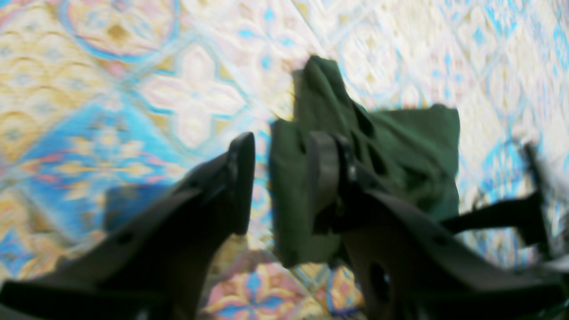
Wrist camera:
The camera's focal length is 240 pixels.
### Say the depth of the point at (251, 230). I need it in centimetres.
It's about 23.0 cm away.

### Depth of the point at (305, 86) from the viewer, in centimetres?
Depth: 24.8 cm.

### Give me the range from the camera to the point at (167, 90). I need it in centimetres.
20.5 cm or so.

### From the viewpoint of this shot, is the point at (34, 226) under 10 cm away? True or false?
False.

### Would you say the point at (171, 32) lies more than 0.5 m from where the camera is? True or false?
False.

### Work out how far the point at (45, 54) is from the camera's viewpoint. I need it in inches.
Around 7.0 in.

